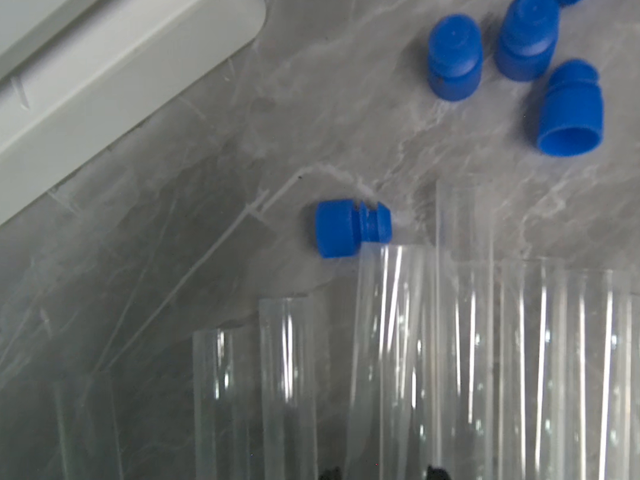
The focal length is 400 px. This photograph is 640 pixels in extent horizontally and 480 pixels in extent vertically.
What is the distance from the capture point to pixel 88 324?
0.155m

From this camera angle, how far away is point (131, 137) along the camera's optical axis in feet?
0.515

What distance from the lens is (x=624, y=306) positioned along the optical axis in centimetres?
9.2

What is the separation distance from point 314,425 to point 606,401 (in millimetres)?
83

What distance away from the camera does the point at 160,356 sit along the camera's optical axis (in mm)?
143

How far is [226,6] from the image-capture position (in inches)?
5.04

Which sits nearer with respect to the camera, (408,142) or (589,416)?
(589,416)

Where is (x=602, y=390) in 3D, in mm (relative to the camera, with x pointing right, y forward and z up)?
(74, 91, -37)

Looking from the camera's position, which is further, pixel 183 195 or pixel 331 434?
pixel 183 195

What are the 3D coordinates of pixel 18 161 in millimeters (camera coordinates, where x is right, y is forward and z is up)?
(-95, 150, 23)

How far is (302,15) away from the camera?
137mm

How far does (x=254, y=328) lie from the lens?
0.430ft

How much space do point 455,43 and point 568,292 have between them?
0.068 meters

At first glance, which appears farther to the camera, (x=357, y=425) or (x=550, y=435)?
(x=357, y=425)

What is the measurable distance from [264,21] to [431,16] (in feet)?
0.184

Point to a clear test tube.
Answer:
[388, 351]

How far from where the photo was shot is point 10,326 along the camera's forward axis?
16.8 centimetres
